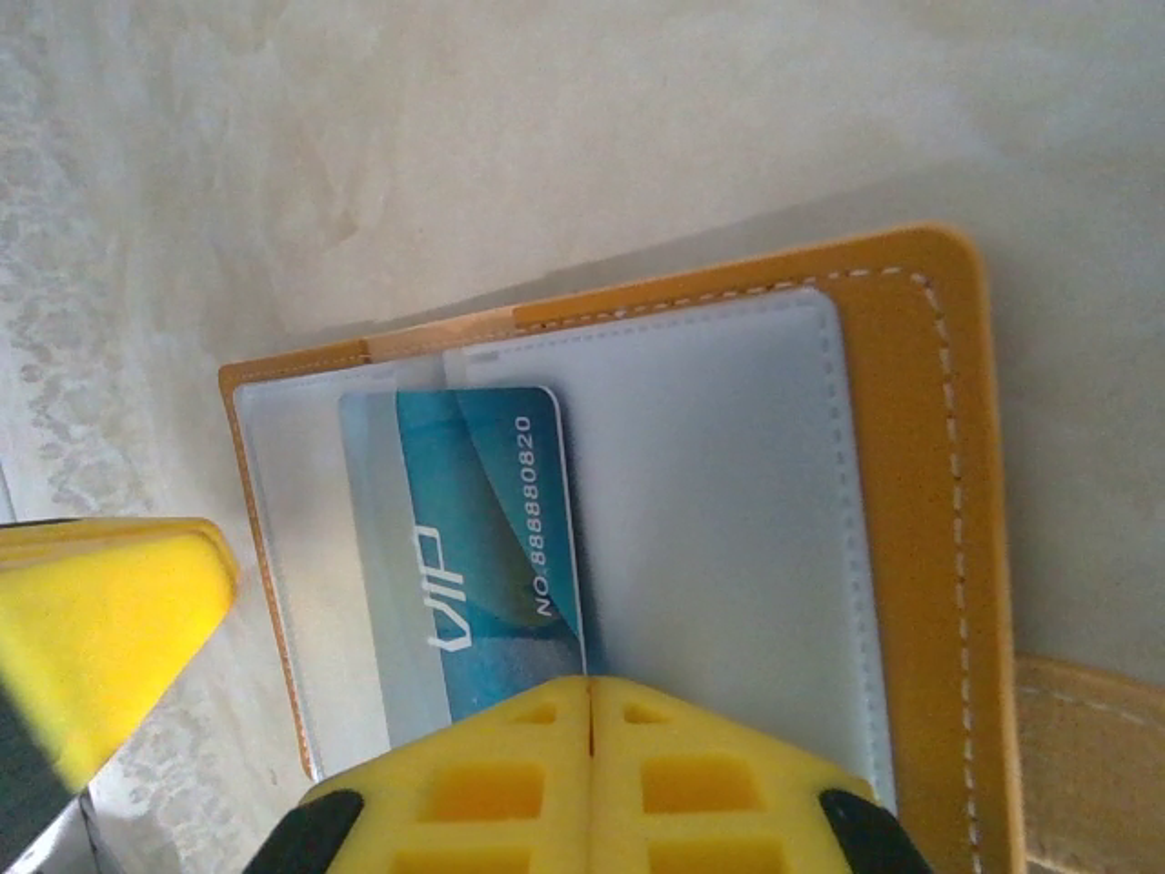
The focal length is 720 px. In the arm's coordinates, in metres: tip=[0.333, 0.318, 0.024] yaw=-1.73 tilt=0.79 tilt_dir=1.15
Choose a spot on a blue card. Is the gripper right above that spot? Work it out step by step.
Blue card: at (477, 528)
Going straight down, the gripper lands at: (649, 674)
Gap right in the picture ≈ -0.023 m
Gap up in the picture ≈ 0.021 m
Picture right, in the arm's axes = (cos(yaw), sin(yaw)) = (cos(-1.73), sin(-1.73)) = (-0.159, -0.987)
Picture up, in the arm's axes = (-sin(yaw), cos(yaw)) = (0.987, -0.159)
Move = gap right · picture right + gap up · picture up = -0.023 · (-0.159, -0.987) + 0.021 · (0.987, -0.159) = (0.024, 0.019) m
Goal = tip + move = (0.333, 0.318) + (0.024, 0.019) = (0.357, 0.337) m
Distance to move = √(0.024² + 0.019²) = 0.031 m
Lined up (within 0.02 m)? 0.031 ≥ 0.02, so no
